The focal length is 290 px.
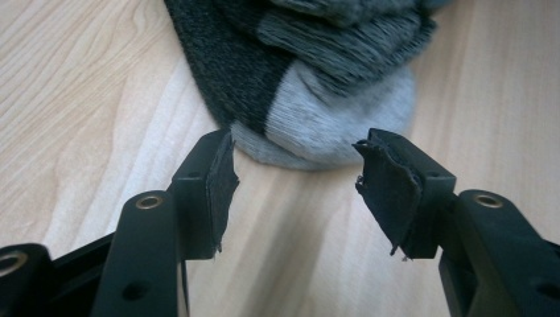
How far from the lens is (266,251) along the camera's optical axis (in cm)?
12.5

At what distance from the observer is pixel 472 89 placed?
0.571ft

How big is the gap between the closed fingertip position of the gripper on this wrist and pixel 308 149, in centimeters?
1.4

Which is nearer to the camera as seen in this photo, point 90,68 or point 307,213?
point 307,213

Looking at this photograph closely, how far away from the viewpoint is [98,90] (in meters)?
0.15

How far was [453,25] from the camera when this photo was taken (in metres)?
0.20

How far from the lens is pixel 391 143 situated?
0.09 meters

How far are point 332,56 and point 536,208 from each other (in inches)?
5.14

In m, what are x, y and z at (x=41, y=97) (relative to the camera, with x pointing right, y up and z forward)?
(-0.125, 0.032, 0.148)

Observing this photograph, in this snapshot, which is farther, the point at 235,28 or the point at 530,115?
the point at 530,115

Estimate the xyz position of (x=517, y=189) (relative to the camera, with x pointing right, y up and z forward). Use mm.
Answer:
(123, -16, 148)

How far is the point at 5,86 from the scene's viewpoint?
5.89 inches

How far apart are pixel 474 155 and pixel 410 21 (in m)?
0.08

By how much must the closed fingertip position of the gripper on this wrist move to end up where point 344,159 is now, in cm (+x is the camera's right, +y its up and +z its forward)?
(1.9, 0.2, 1.6)

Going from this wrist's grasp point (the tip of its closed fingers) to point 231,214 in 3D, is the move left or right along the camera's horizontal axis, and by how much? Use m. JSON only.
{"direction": "left", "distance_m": 0.032}

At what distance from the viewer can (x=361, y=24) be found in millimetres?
118

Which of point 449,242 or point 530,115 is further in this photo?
point 530,115

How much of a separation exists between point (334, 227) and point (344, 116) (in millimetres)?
51

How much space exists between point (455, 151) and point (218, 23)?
0.475 ft

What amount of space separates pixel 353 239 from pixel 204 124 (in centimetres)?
9.3

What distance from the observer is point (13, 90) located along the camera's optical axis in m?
0.15

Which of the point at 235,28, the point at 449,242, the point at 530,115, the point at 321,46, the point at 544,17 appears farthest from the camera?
the point at 544,17

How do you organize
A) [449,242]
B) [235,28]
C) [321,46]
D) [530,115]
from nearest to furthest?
[449,242] → [321,46] → [235,28] → [530,115]

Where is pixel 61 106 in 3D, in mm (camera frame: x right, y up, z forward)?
(-113, 27, 147)

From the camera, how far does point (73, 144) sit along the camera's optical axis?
13.9 centimetres

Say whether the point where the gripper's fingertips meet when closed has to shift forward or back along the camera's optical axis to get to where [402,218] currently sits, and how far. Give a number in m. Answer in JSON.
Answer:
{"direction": "back", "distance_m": 0.035}

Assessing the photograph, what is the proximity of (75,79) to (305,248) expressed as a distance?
15.1cm
